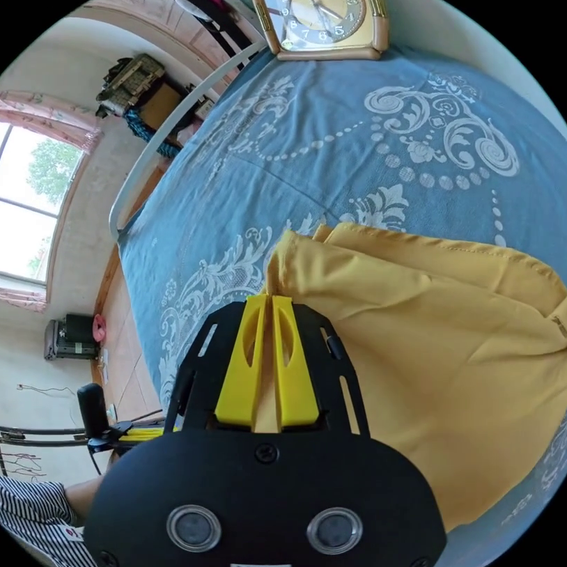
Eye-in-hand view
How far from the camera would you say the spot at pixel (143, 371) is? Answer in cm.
193.5 cm from the camera.

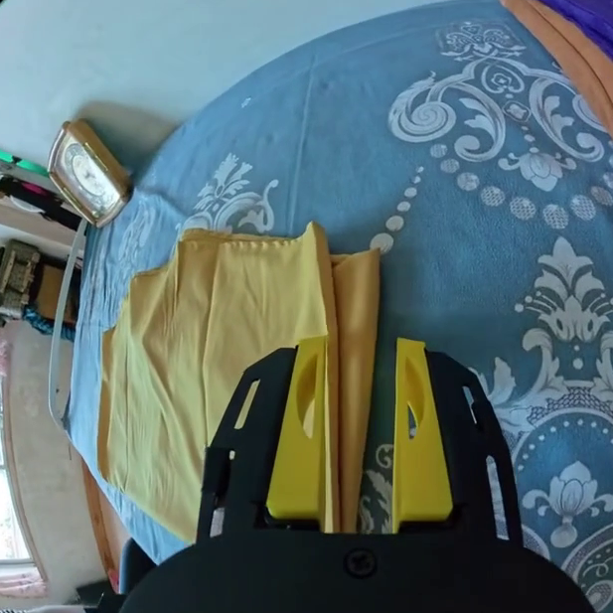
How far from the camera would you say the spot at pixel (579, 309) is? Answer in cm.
15.4 cm from the camera.

